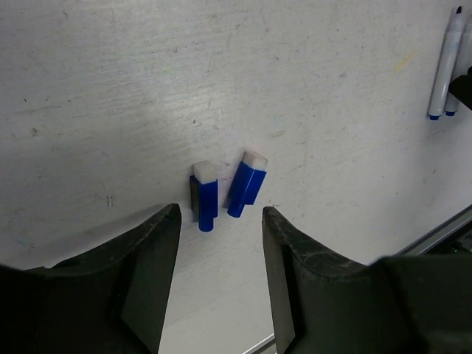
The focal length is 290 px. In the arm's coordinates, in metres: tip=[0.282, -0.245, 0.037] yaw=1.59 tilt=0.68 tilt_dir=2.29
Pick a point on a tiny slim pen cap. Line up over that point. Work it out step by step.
Tiny slim pen cap: pixel (203, 182)
Spot straight below the gripper: (209, 201)
Gap right in the image ≈ -0.003 m
Gap up in the image ≈ 0.013 m
Image right, in the arm's axes = (cos(yaw), sin(yaw)) = (cos(1.59), sin(1.59)) = (-0.019, 1.000)
Image up, in the arm's axes = (-sin(yaw), cos(yaw)) = (-1.000, -0.019)
Move = gap right × image right + gap up × image up = -0.003 × (-0.019, 1.000) + 0.013 × (-1.000, -0.019) = (-0.013, -0.003) m
New position = tip + move = (0.282, -0.245) + (-0.013, -0.003) = (0.269, -0.248) m
Distance to move = √((-0.013)² + (-0.003)²) = 0.013 m
Already lined up (within 0.02 m)? 0.013 < 0.02, so yes
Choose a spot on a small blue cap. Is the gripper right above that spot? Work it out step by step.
Small blue cap: pixel (246, 184)
Spot straight below the gripper: (209, 201)
Gap right in the image ≈ 0.024 m
Gap up in the image ≈ 0.005 m
Image right, in the arm's axes = (cos(yaw), sin(yaw)) = (cos(1.59), sin(1.59)) = (-0.019, 1.000)
Image up, in the arm's axes = (-sin(yaw), cos(yaw)) = (-1.000, -0.019)
Move = gap right × image right + gap up × image up = 0.024 × (-0.019, 1.000) + 0.005 × (-1.000, -0.019) = (-0.005, 0.024) m
New position = tip + move = (0.282, -0.245) + (-0.005, 0.024) = (0.277, -0.221) m
Distance to move = √((-0.005)² + 0.024²) = 0.025 m
Lined up (within 0.02 m)? 0.025 ≥ 0.02, so no
